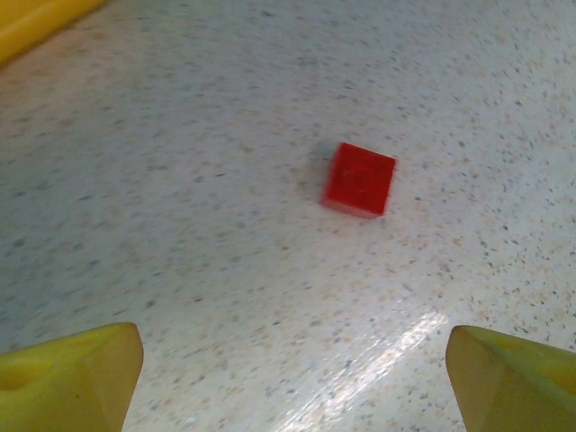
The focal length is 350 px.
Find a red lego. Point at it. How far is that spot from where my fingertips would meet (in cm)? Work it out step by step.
Where the fingertips would meet: pixel (292, 344), depth ≈ 9.3 cm
Red lego: pixel (356, 191), depth ≈ 18.1 cm
Forward = object depth - fingertip depth = 18.1 - 9.3 = 8.8 cm
Right of the fingertips ≈ 3.4 cm
Down from the fingertips ≈ -4.7 cm
Distance = sqrt(forward^2 + right^2 + down^2) = sqrt(8.8^2 + 3.4^2 + (-4.7)^2) = 10.5 cm
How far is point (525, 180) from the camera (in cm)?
21.8
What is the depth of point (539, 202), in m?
0.217
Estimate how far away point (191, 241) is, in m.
0.190
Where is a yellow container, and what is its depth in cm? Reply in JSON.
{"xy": [29, 22], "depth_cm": 15.8}
